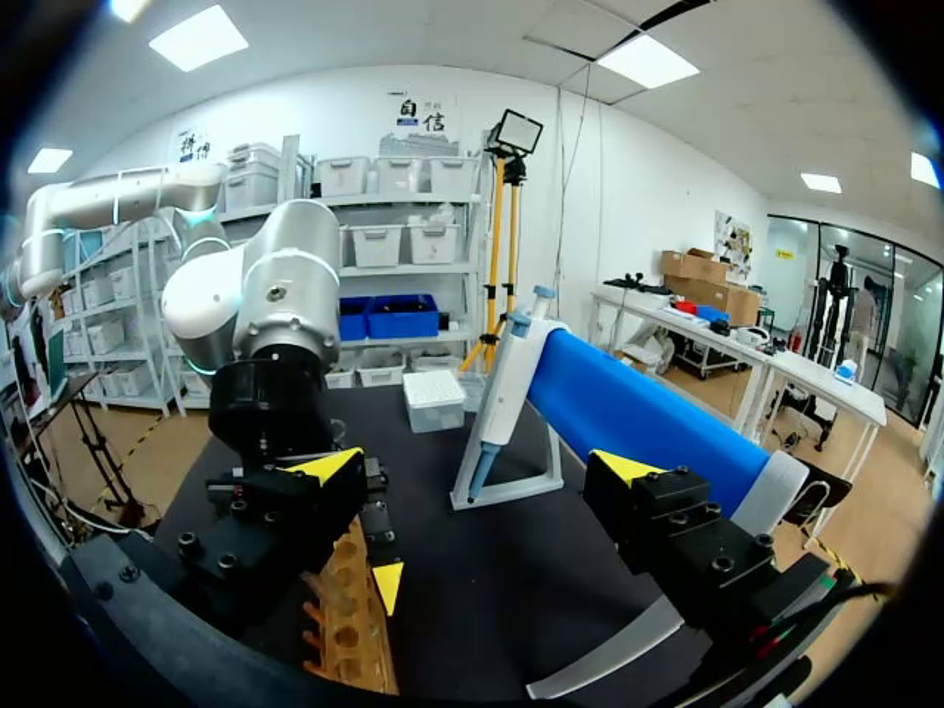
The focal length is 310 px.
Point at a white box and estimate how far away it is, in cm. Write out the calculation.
Position in the image: (434, 394)
Endpoints: (408, 404), (465, 397)
Size in pixels = √((465 - 408)² + (404 - 397)²) = 57 px
Actual size ≈ 10.4 cm
Depth = focal length · actual size / size in pixels = 310 · 10.4 / 57 = 56.6 cm
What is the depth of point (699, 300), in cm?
245.9
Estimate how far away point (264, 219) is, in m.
1.678
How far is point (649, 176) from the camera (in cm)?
251.7
